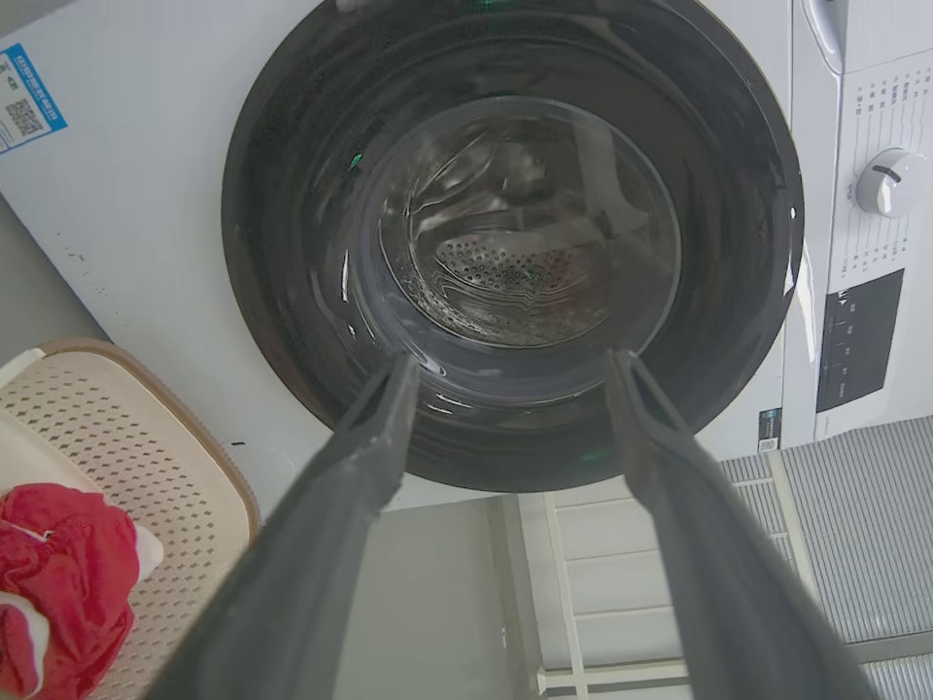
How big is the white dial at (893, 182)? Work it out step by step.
Physical span ≈ 5.6 cm
Edges: (884, 215), (903, 150)
Span in pixels = √((903 − 884)² + (215 − 150)²) = 68 px
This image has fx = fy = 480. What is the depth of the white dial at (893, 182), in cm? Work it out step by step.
Depth = focal length × physical span / span in pixels = 480 × 5.6 / 68 = 39.5 cm
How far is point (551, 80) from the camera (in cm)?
36.4
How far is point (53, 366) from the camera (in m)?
0.380
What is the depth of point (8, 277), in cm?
45.2
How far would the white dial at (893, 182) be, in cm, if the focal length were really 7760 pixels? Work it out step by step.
Depth = focal length × physical span / span in pixels = 7760 × 5.6 / 68 = 639.1 cm
